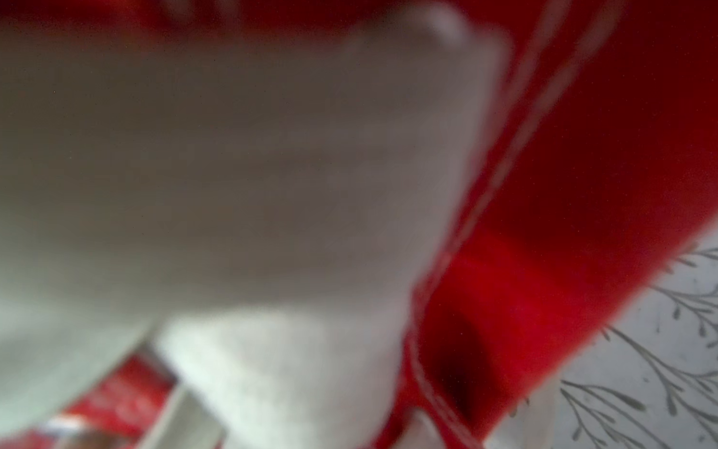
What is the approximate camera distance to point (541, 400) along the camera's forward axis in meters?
0.13

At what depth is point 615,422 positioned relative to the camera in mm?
119

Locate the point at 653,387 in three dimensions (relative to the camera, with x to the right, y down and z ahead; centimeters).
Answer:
(10.5, 5.4, 11.7)

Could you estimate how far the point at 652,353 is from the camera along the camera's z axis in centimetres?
11.9

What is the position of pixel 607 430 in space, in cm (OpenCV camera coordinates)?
(9.1, 7.1, 12.0)

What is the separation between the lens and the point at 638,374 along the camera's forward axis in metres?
0.12

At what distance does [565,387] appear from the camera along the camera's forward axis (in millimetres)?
127

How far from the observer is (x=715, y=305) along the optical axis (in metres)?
0.12

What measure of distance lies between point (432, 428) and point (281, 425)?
0.03 m

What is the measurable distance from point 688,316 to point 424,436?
12.2 centimetres

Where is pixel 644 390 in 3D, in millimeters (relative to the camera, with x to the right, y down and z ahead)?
(103, 56, 118)

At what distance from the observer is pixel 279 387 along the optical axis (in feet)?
0.15

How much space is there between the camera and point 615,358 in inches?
4.83

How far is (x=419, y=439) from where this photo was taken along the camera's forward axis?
55 millimetres
